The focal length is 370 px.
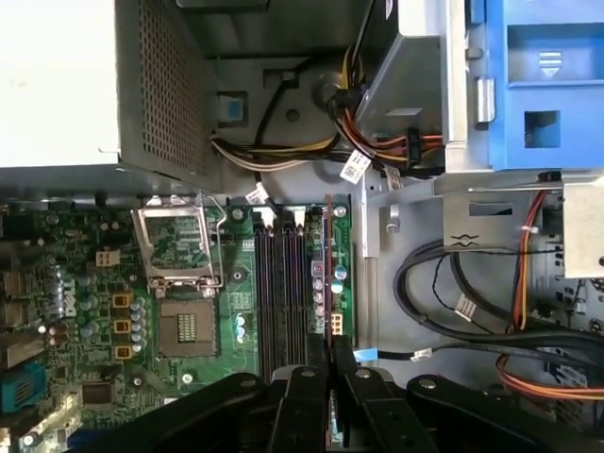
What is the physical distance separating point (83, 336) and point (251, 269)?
12.4 centimetres

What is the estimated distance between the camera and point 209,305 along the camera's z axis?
0.263 metres

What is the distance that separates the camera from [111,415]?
10.50 inches

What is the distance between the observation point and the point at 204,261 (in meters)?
0.262

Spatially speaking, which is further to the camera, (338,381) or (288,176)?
(288,176)

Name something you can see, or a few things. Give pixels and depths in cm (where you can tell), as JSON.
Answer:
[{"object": "ram", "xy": [329, 284]}, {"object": "green motherboard", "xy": [95, 312], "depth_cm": 26.4}]

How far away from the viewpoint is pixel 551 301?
0.270 meters

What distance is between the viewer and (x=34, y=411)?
26.3 centimetres

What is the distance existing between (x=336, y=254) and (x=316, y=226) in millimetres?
24

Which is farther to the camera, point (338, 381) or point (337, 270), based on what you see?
point (337, 270)

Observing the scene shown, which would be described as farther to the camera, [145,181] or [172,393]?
[172,393]

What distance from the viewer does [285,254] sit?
0.257 meters

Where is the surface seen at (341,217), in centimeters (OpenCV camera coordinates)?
(2.7, -1.0, 26.4)

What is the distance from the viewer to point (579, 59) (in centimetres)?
11.3

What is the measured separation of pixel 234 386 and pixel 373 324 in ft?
0.629

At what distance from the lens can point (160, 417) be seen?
8.7cm

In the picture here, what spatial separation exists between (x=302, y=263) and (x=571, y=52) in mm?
183

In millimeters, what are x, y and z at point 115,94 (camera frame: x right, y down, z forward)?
(-61, -44, 120)
